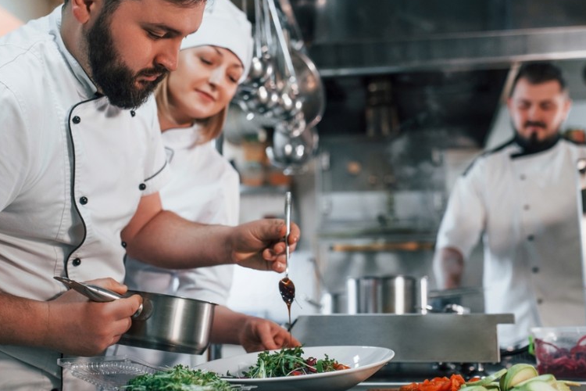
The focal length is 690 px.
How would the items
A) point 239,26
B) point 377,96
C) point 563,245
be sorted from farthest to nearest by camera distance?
point 377,96 > point 563,245 > point 239,26

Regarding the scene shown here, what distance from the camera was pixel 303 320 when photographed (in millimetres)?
1629

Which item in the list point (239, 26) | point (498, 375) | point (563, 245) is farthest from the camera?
point (563, 245)

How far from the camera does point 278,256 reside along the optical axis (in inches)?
58.9

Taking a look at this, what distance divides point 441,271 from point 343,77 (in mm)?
1437

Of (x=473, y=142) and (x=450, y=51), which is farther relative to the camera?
(x=473, y=142)

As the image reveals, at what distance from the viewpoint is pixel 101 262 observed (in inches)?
55.2

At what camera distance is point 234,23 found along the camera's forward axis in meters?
1.99

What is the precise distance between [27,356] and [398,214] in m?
4.14

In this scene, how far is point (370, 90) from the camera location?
4.55 meters

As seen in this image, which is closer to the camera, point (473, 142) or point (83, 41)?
point (83, 41)

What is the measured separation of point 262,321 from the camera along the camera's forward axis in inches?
59.8

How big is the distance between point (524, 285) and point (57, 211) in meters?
2.61

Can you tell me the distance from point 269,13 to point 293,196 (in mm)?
2821

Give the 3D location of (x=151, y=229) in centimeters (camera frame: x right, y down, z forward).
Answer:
(-34, 8, 166)

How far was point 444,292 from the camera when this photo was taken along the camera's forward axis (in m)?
2.10

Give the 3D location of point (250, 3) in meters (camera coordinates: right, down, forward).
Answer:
(-0.18, -0.81, 2.92)

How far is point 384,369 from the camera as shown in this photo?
177 cm

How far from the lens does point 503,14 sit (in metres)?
3.44

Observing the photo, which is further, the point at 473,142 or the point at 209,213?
the point at 473,142

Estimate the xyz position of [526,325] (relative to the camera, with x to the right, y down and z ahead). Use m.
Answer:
(1.12, 0.62, 3.25)

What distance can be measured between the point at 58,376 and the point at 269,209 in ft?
14.1

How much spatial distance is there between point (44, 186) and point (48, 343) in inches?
11.6
